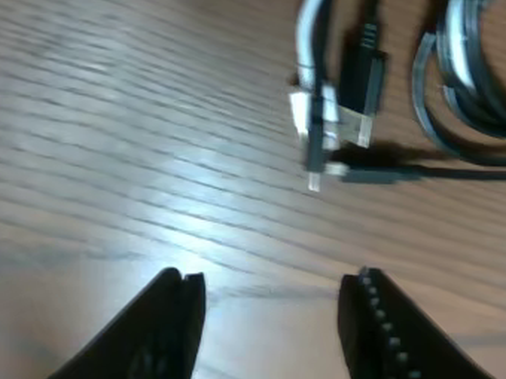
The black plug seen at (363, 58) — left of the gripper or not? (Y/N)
N
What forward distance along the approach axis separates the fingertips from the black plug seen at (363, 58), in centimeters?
Looking down the gripper's axis, the fingertips are behind the black plug seen at (363, 58) by 7.9 cm.
